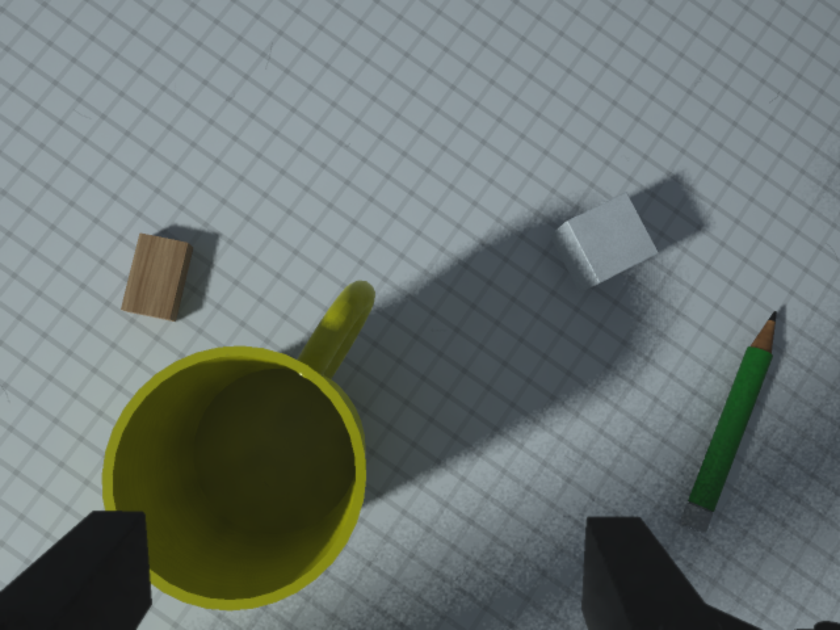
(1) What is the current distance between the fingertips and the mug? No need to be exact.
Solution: about 0.21 metres
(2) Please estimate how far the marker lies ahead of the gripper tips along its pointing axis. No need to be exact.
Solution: about 0.21 metres
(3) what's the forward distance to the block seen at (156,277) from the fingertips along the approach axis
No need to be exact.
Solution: about 0.21 metres
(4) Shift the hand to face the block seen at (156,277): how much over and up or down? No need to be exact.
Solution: 0.11 metres left and 0.01 metres up
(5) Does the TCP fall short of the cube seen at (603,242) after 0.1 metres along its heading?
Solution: yes
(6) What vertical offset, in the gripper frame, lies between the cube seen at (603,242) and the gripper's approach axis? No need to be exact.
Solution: 0.03 metres up
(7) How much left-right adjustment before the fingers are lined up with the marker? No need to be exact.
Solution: 0.14 metres right
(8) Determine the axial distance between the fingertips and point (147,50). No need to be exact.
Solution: about 0.25 metres
